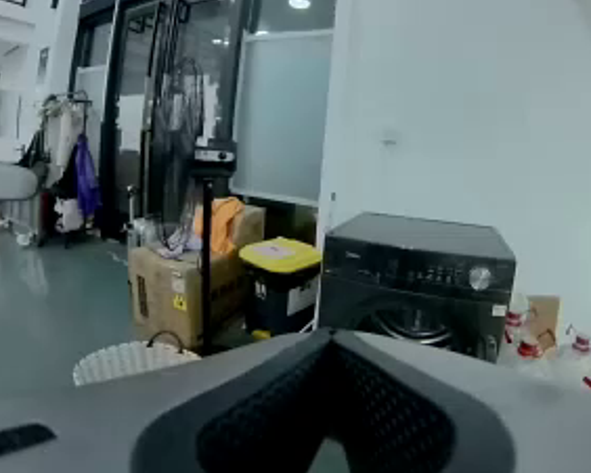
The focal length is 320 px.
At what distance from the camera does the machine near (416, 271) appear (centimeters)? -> That's 89 cm.
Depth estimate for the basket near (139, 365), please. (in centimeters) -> It's about 107 cm away.
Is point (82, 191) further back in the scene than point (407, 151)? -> yes
